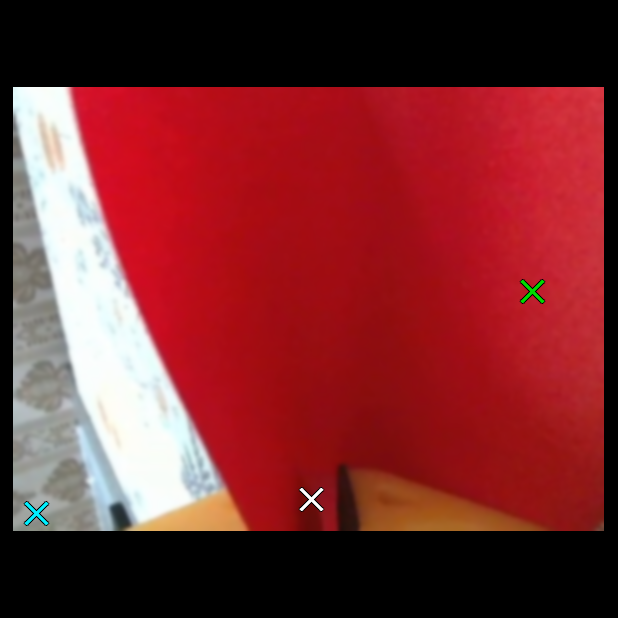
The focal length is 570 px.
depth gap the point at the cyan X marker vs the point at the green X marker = 0.663 metres.
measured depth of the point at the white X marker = 0.086 metres.
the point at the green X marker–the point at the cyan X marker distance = 0.796 metres.
